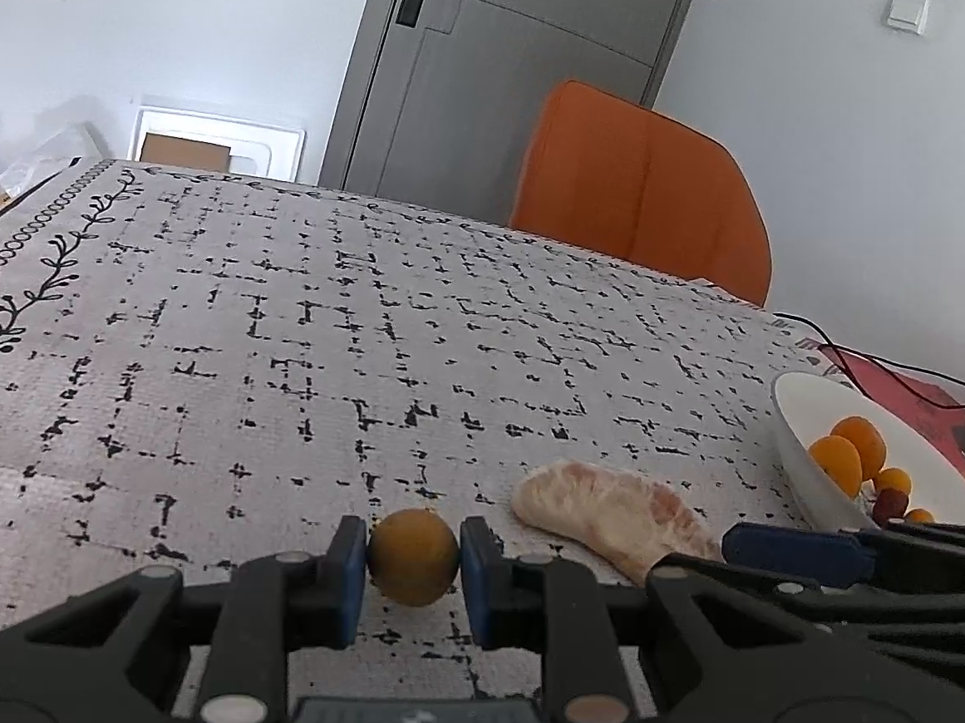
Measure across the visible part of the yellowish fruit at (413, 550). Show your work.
True span ≈ 2.3 cm
Opposite edges: (413, 509), (413, 606)
Span in pixels = 606 − 509 = 97 px
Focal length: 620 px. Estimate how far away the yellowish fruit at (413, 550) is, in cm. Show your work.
Distance = focal length × true span ÷ span in pixels = 620 × 2.3 ÷ 97 = 14.7 cm
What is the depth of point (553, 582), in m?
0.094
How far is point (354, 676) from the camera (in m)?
0.147
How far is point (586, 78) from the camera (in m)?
1.575
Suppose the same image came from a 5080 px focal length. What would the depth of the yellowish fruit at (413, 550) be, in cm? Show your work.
Distance = focal length × true span ÷ span in pixels = 5080 × 2.3 ÷ 97 = 120.5 cm
